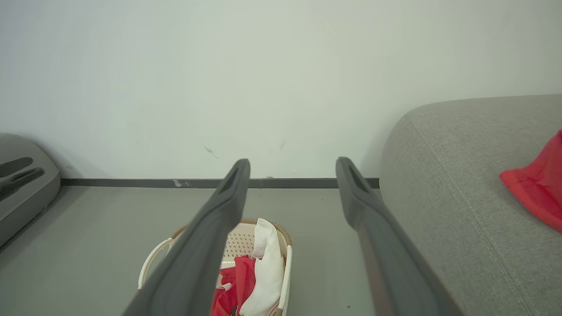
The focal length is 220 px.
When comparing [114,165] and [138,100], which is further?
[114,165]

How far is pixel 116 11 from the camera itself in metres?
0.51

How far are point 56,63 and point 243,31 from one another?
62.1 cm

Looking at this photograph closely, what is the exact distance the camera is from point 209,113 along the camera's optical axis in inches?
25.71

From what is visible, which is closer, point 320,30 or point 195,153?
point 320,30

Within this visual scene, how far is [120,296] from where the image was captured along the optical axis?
557 mm

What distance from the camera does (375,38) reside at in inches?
18.37

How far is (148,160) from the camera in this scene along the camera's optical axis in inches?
32.61

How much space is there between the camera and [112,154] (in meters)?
0.84

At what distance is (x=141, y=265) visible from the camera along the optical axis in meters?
0.62

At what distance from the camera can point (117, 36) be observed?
0.55m

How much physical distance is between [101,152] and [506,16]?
1.29 m

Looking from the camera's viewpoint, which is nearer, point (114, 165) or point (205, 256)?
point (205, 256)

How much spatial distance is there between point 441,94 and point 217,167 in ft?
2.34

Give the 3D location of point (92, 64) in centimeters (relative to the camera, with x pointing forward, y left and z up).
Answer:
(60.9, 56.3, 27.2)

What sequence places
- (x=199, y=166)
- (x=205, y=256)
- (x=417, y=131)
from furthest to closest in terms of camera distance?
(x=199, y=166) → (x=417, y=131) → (x=205, y=256)

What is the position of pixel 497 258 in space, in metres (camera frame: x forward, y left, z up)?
(0.212, -0.225, -0.108)

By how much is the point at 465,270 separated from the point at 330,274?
14.06 inches

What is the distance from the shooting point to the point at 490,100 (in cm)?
42.3

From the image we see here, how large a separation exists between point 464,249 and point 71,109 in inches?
43.86

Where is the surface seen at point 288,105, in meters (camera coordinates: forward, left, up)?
(0.599, -0.019, 0.141)

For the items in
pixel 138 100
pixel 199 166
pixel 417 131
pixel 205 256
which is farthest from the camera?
pixel 199 166

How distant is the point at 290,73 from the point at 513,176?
459 millimetres
